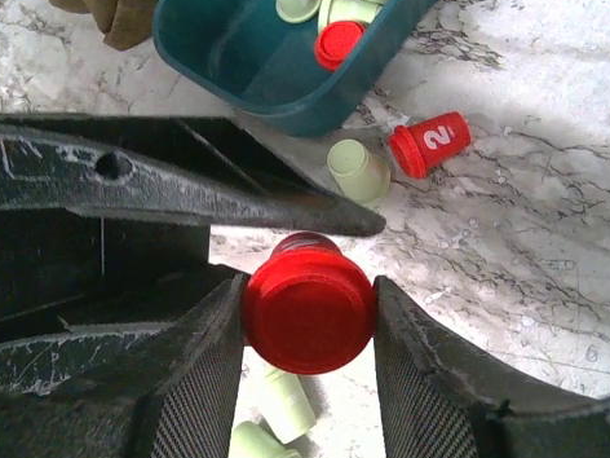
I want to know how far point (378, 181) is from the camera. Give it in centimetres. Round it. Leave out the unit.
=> 32
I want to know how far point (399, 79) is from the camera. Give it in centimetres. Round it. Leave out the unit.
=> 36
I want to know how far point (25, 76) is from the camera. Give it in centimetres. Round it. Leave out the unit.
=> 50
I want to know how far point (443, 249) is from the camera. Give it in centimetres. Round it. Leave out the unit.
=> 31
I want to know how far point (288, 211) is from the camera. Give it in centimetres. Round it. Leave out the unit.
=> 15
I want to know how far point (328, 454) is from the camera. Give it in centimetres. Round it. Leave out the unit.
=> 30
